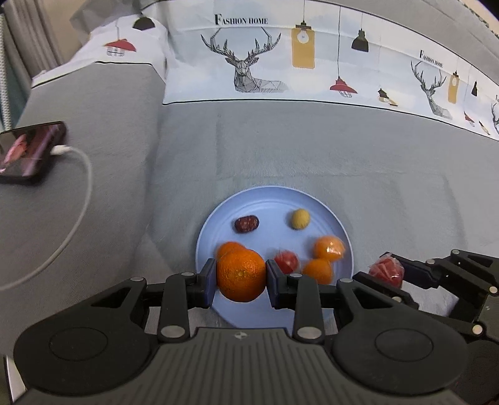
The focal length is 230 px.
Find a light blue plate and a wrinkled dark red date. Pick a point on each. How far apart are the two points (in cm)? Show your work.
Light blue plate: at (274, 204), depth ≈ 32.4 cm
Wrinkled dark red date: at (246, 224), depth ≈ 29.8 cm
Gap in the image plane ≈ 4.7 cm
Depth gap = 32.4 - 29.8 = 2.6 cm
Straight-line distance = √(gap in the image plane² + depth gap²) = √(4.7² + 2.6²) = 5.4 cm
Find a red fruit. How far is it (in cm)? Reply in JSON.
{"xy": [288, 262], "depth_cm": 26.6}
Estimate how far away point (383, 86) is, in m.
0.51
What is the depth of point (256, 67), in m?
0.49
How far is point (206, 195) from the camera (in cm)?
34.0
